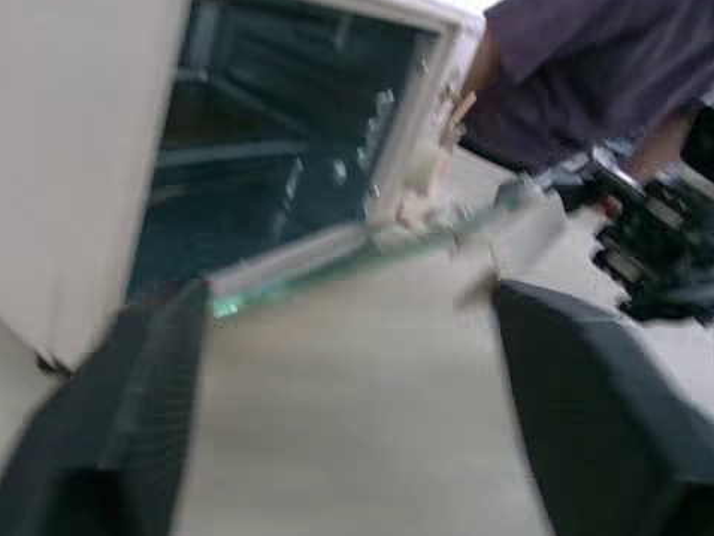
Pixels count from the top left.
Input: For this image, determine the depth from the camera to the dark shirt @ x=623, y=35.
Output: Around 94.3 centimetres.
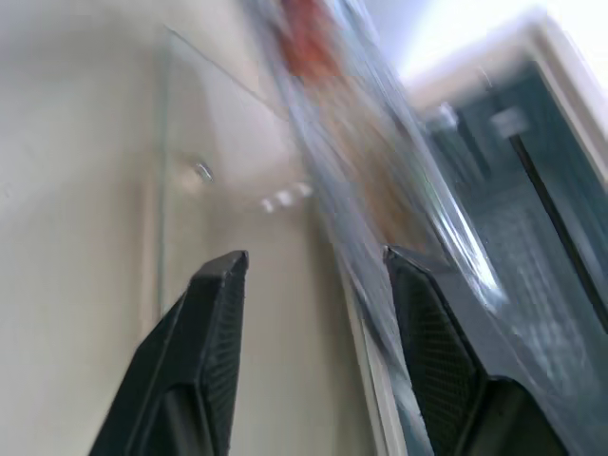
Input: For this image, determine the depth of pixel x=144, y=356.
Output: Around 6.3 centimetres.
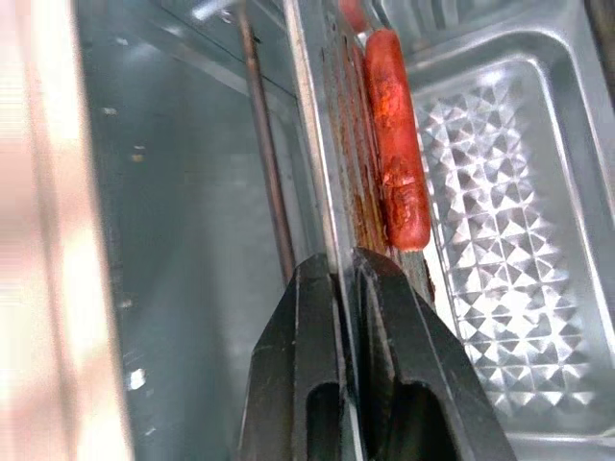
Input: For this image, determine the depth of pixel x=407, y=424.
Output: Around 6.0 centimetres.
